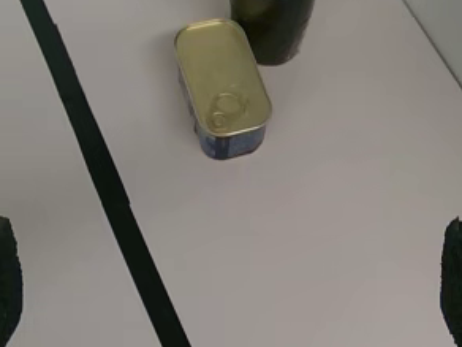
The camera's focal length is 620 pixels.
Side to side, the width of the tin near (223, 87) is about 0.06 m.
